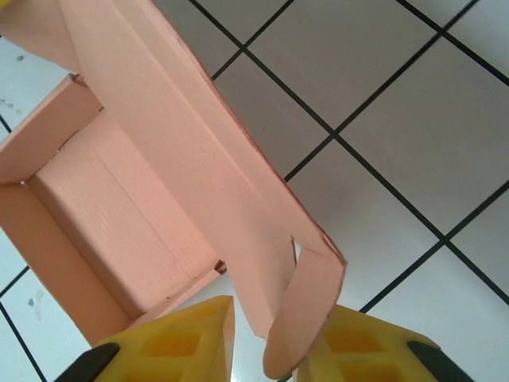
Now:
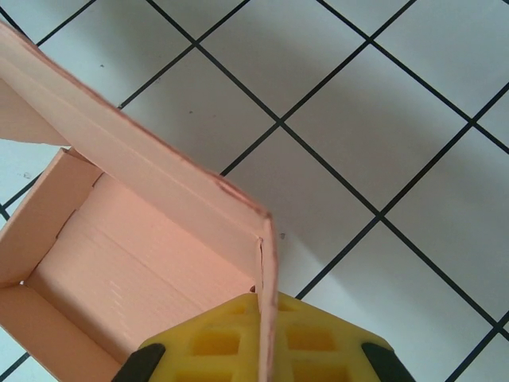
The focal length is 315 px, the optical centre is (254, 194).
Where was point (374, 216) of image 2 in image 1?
[437, 239]
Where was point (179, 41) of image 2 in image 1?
[226, 47]
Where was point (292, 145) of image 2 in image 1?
[347, 160]
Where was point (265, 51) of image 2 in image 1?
[318, 53]
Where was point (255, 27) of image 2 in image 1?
[307, 25]
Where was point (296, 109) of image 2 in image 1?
[352, 119]
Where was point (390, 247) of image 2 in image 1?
[454, 274]
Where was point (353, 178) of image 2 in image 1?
[415, 197]
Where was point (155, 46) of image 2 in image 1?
[202, 54]
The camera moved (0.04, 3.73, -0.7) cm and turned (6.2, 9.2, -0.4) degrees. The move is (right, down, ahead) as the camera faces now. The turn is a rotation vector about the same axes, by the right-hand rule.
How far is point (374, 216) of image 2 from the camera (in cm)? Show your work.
Same point in image 1: (437, 239)
Lens distortion: small
Corrected for the turn = (437, 239) rotated by (-6.2, -9.2, 0.4) degrees = (377, 271)
Parallax in y = 271 - 216 = 55 px
Pixels from centre = 271 - 194 = 77 px
Depth = (focal length × move down - pixels from centre × move ahead) / parallax = (315 × 3.73 - 77 × (-0.7)) / 55 = (1174.95 - (-53.9)) / 55 = 1228.85 / 55 = 22.3 cm
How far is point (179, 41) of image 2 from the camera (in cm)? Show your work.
Same point in image 1: (226, 47)
Lens distortion: small
Corrected for the turn = (226, 47) rotated by (-6.2, -9.2, 0.4) degrees = (177, 83)
Parallax in y = 83 - 41 = 42 px
Pixels from centre = 83 - 194 = -111 px
Depth = (focal length × move down - pixels from centre × move ahead) / parallax = (315 × 3.73 - (-111) × (-0.7)) / 42 = (1174.95 - 77.7) / 42 = 1097.25 / 42 = 26.1 cm
